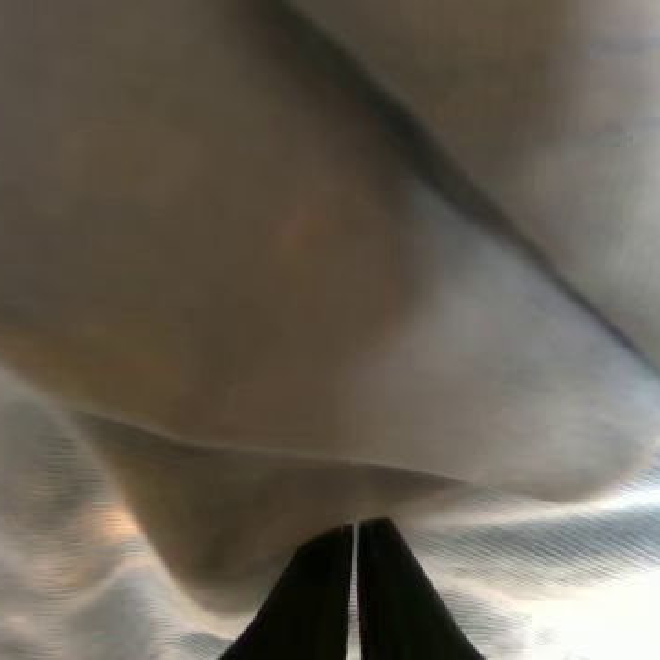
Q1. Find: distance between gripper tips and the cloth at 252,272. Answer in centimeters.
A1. 4.6 cm

